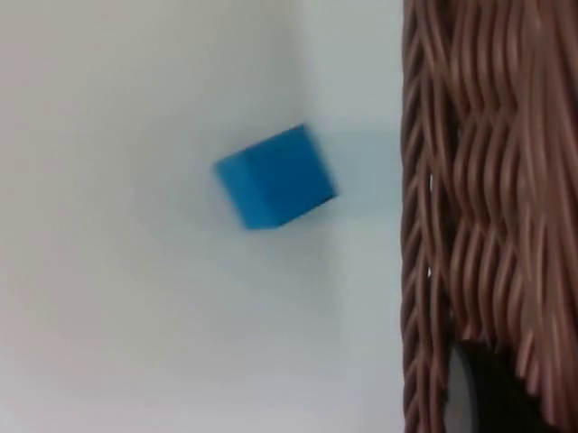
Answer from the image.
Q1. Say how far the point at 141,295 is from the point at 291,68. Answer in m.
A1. Straight line: 0.187 meters.

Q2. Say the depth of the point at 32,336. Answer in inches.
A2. The point at 32,336 sits about 12.0 inches away.

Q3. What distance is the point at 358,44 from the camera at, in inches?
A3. 16.5 inches.

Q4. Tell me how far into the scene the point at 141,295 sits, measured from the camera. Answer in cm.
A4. 33.4 centimeters from the camera.

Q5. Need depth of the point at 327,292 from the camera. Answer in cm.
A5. Depth: 39.3 centimeters.

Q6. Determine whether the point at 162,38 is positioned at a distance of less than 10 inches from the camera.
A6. no

